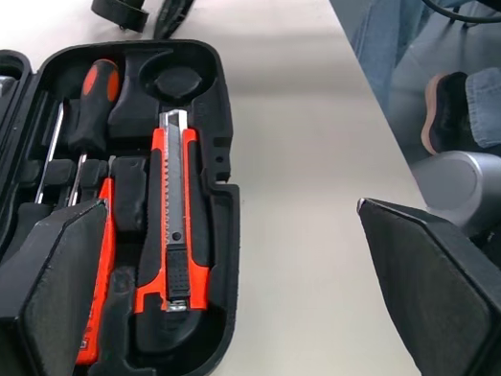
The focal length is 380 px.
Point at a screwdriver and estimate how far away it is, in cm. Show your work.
Position in the image: (101, 83)
Opposite edges: (74, 129), (104, 136)
Apparent span = √((104 - 74)² + (136 - 129)²) = 31 px
Actual span ≈ 2.2 cm
Depth = focal length · actual span / apparent span = 380 · 2.2 / 31 = 27.0 cm
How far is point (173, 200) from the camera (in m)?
0.219
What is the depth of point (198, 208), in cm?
21.6
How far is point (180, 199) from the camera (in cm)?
21.9
